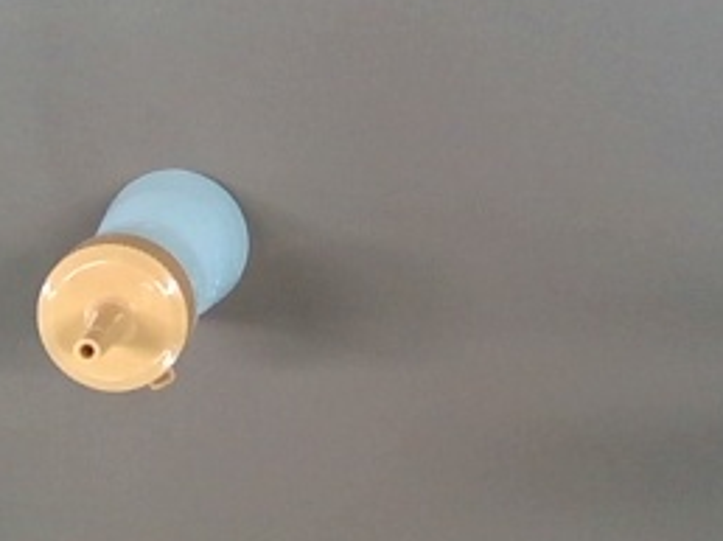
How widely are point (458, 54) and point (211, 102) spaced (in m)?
0.12

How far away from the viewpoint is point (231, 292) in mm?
530

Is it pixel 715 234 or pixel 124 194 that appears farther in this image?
pixel 715 234

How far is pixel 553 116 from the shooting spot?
51.7 cm

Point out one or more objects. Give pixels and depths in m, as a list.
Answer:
- sauce (135, 290): 0.368 m

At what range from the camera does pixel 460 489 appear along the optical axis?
0.55 metres

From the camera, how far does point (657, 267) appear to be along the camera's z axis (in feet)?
1.75

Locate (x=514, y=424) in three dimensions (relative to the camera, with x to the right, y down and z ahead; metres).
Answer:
(0.075, 0.077, 0.546)

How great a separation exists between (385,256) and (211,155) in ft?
0.32

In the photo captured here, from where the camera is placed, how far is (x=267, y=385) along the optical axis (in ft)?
1.77

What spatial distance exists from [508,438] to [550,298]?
0.07 metres

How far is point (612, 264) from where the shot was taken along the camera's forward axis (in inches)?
20.92

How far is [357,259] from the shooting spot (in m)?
0.53

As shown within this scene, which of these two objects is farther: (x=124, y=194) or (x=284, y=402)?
(x=284, y=402)

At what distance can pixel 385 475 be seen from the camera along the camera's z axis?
1.805 ft

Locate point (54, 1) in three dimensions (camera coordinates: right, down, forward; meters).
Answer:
(-0.145, -0.127, 0.501)

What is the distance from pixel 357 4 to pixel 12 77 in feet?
0.55
